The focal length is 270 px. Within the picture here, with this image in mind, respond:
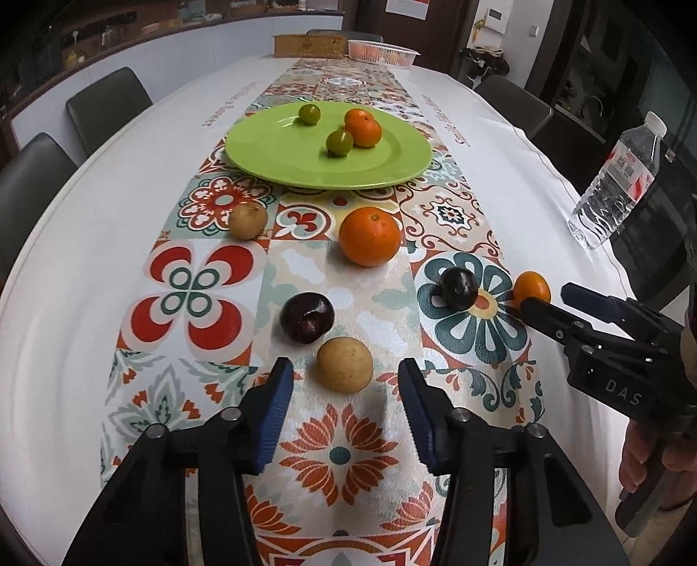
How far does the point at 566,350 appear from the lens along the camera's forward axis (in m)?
0.110

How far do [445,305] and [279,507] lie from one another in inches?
6.11

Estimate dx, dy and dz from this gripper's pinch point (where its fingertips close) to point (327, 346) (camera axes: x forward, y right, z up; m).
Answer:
(-0.007, -0.008, 0.011)

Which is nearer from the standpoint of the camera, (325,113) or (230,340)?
(230,340)

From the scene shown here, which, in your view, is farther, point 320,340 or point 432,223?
point 432,223

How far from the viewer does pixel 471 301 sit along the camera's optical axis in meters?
0.156

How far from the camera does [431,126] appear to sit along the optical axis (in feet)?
1.123

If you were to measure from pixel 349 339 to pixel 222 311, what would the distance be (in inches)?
3.16

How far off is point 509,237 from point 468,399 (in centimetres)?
16.8

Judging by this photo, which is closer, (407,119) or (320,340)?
(320,340)

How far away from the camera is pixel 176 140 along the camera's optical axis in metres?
0.264

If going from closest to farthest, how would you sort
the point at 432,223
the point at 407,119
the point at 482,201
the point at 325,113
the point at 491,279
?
the point at 491,279
the point at 432,223
the point at 482,201
the point at 325,113
the point at 407,119

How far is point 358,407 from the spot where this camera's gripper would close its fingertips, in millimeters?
24

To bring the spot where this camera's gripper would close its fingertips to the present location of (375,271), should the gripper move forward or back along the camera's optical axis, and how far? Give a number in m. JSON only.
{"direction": "forward", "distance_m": 0.047}

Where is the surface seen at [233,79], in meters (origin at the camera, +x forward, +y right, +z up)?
(0.451, -0.272, 0.526)

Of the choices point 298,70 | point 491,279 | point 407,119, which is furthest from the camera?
point 298,70

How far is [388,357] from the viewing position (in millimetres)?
147

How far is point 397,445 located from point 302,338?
0.075 metres

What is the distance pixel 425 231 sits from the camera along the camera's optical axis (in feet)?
0.671

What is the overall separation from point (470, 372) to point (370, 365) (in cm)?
6.9

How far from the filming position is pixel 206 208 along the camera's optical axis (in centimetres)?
19.6

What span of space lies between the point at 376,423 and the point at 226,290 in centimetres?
11.9

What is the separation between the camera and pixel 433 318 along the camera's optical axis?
16.3 centimetres

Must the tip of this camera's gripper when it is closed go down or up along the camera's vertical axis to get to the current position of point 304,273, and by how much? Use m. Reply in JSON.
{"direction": "up", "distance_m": 0.049}

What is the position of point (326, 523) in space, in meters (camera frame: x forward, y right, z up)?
(0.096, -0.009, -0.112)

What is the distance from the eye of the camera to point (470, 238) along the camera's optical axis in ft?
0.685

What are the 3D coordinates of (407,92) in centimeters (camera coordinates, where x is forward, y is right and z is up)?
(45.5, 13.6, 45.0)
